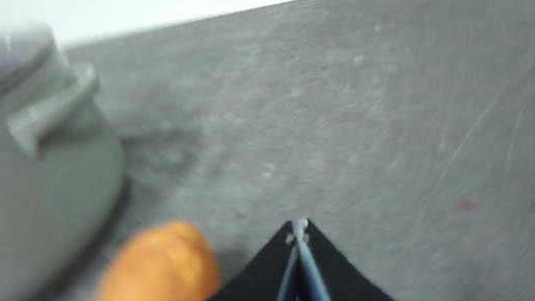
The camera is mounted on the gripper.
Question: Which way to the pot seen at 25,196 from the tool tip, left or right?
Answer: Left, as far as I can tell.

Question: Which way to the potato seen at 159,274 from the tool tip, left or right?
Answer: Left, as far as I can tell.

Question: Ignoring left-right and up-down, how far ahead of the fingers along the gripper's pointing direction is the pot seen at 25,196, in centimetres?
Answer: Roughly 14.6 centimetres ahead of the tips.

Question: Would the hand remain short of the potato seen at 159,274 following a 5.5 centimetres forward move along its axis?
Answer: Yes

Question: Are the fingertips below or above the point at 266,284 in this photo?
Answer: The fingertips appear above the point at 266,284 in the photo.

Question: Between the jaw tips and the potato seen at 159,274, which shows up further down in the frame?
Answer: The potato seen at 159,274 is further down in the frame.

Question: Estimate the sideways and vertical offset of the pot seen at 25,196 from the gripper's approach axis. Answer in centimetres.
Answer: It's 17.2 centimetres left and 6.5 centimetres down.

